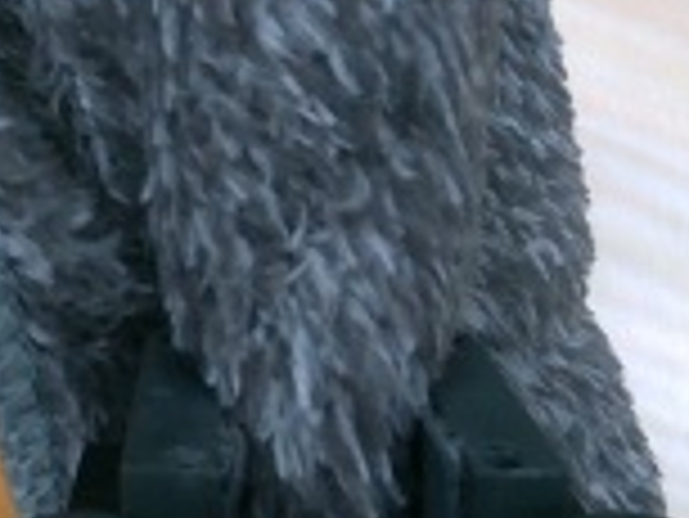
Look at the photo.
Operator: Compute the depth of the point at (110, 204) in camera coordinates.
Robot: About 8.5 cm
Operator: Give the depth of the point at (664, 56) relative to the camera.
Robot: About 26.5 cm
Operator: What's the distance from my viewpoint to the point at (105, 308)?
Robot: About 8.6 cm
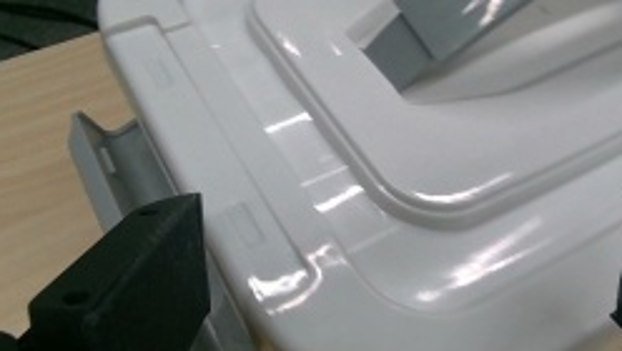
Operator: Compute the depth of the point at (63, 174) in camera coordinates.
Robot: About 29.3 cm
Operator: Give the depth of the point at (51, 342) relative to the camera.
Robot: About 6.7 cm
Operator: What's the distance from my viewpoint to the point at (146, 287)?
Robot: About 7.7 cm
